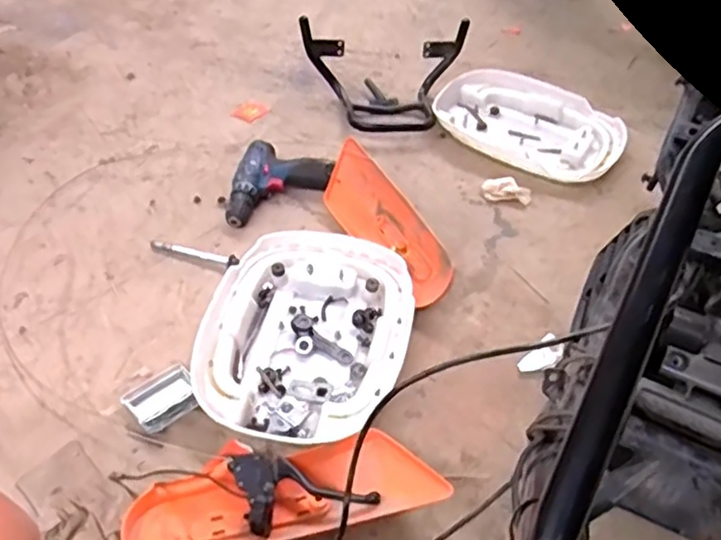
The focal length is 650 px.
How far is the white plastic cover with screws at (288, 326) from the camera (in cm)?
93.2
